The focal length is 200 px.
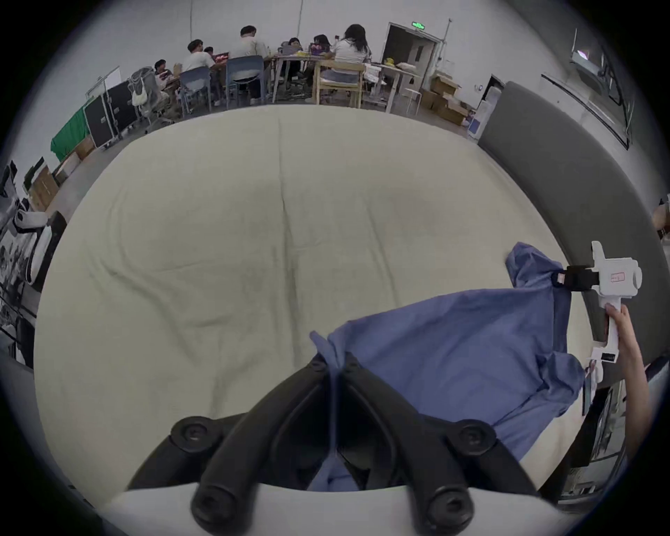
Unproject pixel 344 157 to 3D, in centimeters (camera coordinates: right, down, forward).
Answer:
(2.3, -26.4, 42.4)

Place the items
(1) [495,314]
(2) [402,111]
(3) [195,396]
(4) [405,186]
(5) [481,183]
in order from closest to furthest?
(3) [195,396], (1) [495,314], (4) [405,186], (5) [481,183], (2) [402,111]

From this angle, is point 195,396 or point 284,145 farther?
point 284,145

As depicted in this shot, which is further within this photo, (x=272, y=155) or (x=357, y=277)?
(x=272, y=155)

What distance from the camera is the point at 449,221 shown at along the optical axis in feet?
1.186

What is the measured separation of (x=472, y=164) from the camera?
22.95 inches

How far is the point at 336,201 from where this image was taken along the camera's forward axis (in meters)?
0.336

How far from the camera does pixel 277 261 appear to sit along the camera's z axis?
0.261 m

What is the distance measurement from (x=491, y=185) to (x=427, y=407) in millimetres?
744

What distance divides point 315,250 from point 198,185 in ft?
0.979

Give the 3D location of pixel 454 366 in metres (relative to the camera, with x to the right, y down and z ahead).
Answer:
(0.129, 0.106, 0.173)

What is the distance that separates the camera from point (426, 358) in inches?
6.78

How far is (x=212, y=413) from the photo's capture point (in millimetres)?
154

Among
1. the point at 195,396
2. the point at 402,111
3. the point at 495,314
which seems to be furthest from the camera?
the point at 402,111

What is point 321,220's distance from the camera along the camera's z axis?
0.309m

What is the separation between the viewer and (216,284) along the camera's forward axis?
0.231m

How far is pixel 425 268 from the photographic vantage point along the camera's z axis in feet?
0.953

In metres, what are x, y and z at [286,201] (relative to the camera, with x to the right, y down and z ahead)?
(-0.084, -0.117, 0.322)

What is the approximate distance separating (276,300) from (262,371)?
0.086m

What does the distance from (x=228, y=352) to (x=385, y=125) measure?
845 mm

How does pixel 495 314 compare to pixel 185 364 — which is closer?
pixel 185 364

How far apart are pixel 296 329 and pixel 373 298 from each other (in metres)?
0.105

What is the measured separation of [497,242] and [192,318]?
0.596 meters
